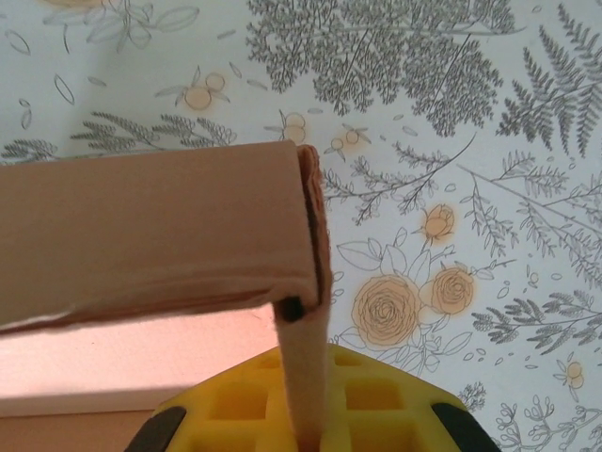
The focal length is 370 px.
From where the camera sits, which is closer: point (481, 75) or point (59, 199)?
point (59, 199)

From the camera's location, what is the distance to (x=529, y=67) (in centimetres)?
21.4

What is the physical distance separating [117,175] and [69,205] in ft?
0.034

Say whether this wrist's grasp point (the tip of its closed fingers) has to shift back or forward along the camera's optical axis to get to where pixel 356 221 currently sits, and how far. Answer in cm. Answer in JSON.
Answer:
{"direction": "forward", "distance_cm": 9.7}

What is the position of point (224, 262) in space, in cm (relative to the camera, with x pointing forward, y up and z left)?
(5.2, -0.5, 1.1)

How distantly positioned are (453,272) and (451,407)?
15.4 centimetres

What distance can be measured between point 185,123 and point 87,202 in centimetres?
11.7

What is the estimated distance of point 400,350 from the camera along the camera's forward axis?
19.9cm

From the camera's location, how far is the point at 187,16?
0.168 meters

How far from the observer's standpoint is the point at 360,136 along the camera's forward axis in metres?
0.190

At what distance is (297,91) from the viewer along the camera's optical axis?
0.595ft

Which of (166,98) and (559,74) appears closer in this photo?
(166,98)

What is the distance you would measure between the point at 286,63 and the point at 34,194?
14.2 centimetres

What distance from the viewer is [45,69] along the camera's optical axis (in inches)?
6.10

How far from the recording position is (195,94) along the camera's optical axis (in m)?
0.170

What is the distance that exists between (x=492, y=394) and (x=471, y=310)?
0.174ft

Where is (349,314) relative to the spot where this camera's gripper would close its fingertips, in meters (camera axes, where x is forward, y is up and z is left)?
(0.098, -0.011, -0.023)

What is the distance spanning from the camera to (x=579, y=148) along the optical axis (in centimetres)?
22.4

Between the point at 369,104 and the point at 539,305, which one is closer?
the point at 369,104

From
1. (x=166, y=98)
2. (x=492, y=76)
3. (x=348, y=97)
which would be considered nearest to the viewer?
(x=166, y=98)

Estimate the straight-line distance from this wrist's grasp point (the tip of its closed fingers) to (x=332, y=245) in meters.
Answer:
0.099

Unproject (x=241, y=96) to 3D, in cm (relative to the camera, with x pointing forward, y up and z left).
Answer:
(17.5, 6.2, 3.0)

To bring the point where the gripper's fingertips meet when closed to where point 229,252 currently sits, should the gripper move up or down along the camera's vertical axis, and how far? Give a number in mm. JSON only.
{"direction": "up", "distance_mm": 32}

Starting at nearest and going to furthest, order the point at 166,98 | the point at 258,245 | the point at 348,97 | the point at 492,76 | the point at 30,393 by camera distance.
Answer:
the point at 258,245, the point at 30,393, the point at 166,98, the point at 348,97, the point at 492,76

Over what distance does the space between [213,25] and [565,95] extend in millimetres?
209

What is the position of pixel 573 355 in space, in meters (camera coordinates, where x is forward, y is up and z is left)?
(0.227, -0.081, -0.169)

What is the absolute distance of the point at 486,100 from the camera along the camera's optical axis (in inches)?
8.17
